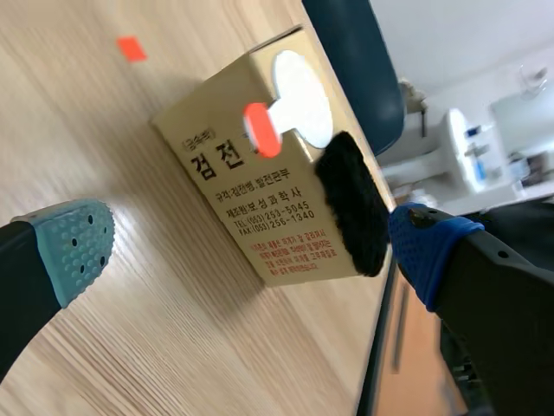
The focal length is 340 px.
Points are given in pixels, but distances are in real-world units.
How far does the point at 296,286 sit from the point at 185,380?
0.15 m

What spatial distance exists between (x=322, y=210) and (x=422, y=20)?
6.215ft

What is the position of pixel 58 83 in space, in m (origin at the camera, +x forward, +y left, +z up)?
(0.199, 0.133, 0.072)

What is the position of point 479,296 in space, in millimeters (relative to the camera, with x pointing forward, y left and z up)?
(76, -45, -21)

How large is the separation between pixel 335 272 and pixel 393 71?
1.653 ft

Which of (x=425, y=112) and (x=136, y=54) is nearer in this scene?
(x=136, y=54)

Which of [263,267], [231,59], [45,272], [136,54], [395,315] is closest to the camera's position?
[45,272]

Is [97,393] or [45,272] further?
[97,393]

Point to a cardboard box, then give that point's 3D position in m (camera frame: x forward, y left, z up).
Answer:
(234, 182), at (0.255, 0.036, 0.018)

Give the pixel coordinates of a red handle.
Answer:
(263,131)

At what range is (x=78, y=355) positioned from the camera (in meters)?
0.18

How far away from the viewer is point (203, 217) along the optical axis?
270 millimetres

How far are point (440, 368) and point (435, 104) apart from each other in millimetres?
2213

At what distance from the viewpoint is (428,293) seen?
93 millimetres

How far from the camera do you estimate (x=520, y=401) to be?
0.215 ft

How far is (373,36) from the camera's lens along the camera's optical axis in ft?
2.01

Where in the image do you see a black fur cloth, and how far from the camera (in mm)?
[351,203], 231 mm

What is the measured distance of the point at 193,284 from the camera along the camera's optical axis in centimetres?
24.8

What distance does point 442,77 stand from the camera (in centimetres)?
226.4

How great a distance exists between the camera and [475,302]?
0.08 meters
